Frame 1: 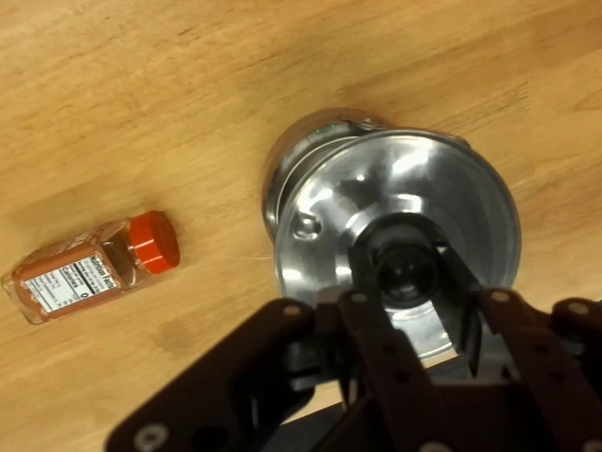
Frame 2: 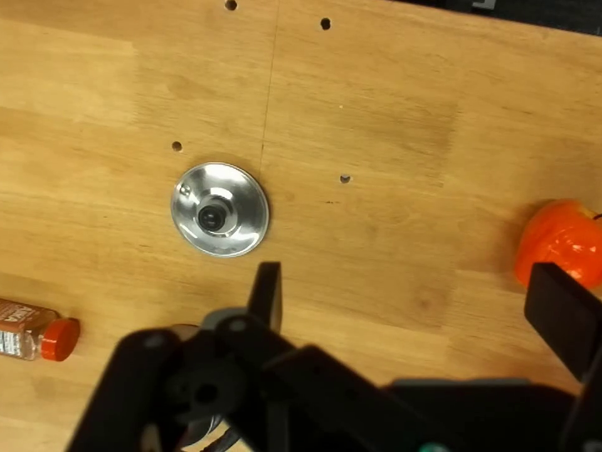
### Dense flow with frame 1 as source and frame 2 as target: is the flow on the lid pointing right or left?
Left.

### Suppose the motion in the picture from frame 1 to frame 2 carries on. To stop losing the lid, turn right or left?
Left.

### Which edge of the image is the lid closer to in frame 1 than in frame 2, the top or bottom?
Top.

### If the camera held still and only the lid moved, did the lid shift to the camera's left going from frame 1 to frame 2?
Yes.

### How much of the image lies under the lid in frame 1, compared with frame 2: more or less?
More.

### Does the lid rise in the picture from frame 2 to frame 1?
Yes.

